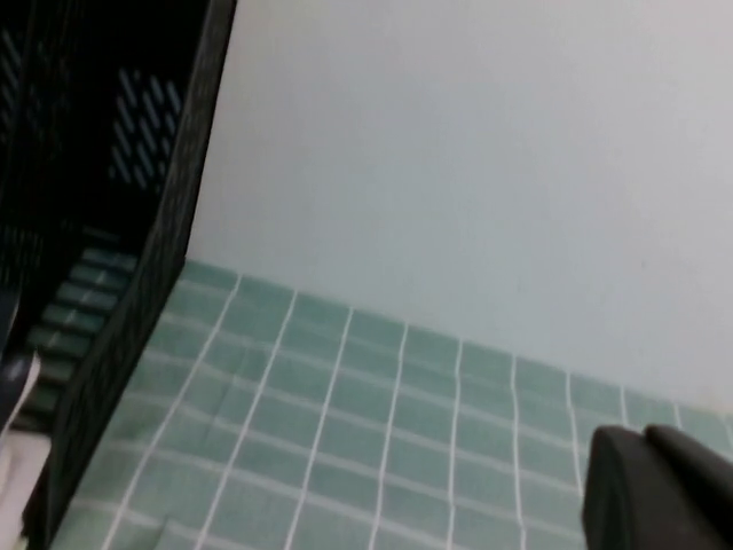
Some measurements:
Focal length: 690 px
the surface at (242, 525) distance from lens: 0.37 m.
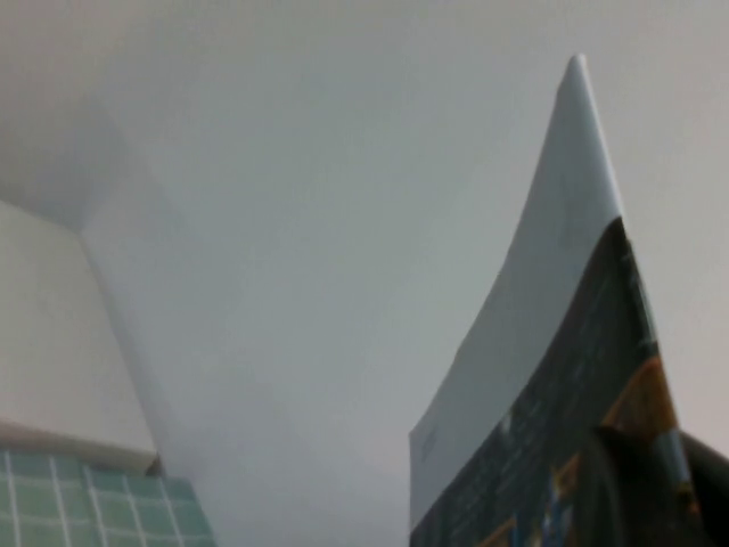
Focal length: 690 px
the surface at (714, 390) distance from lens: 0.48 m.
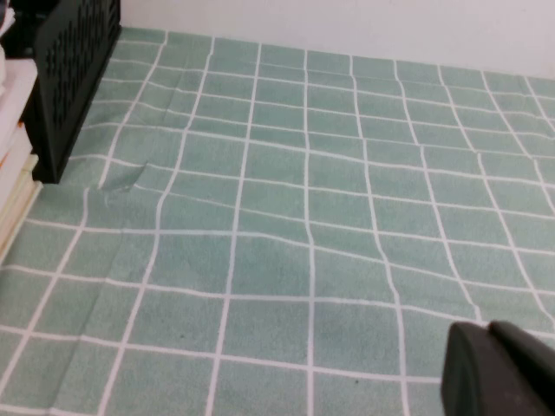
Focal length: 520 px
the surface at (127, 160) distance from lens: 0.35 m.
